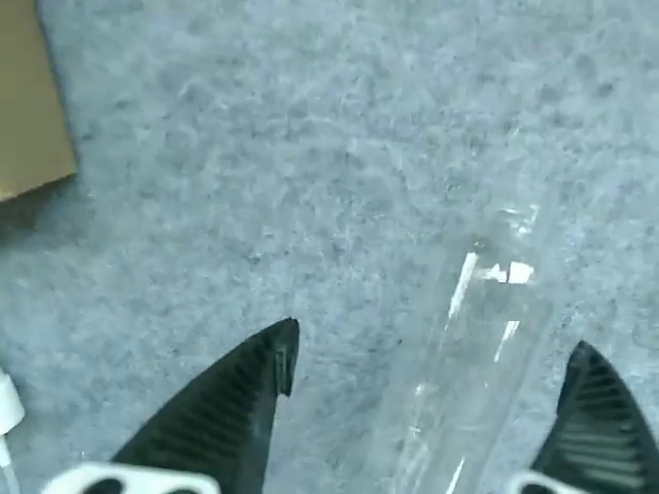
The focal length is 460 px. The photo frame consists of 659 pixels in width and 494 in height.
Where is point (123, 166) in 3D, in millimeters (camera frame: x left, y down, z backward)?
(72, -27, -154)

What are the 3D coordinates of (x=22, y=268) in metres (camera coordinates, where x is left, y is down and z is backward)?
(0.113, 0.007, -0.165)

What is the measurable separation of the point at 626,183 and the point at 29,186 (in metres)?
0.183

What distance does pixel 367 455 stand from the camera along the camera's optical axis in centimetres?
19.3

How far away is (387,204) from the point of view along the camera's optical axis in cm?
15.8

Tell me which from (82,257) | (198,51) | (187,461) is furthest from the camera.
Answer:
(82,257)

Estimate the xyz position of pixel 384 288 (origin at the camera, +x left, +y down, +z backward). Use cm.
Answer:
(-1.6, 1.5, -16.8)

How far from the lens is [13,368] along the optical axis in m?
0.179

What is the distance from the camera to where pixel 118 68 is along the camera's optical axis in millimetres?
144

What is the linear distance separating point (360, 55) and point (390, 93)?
15 millimetres

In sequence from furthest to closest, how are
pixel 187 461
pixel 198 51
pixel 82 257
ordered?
pixel 82 257 → pixel 198 51 → pixel 187 461

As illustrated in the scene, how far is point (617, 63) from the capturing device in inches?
5.70

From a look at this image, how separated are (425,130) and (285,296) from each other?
7.6 centimetres

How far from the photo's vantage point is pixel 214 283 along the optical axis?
16.8cm

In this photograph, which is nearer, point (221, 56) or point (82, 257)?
point (221, 56)

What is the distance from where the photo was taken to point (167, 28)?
0.462 ft

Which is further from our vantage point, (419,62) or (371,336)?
(371,336)

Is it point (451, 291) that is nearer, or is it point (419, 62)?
point (419, 62)

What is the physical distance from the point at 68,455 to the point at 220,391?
14.3 centimetres

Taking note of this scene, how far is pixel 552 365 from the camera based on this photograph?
7.05 inches

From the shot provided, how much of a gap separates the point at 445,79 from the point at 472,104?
0.012m

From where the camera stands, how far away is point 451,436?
0.190 metres

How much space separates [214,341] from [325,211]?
0.066 m
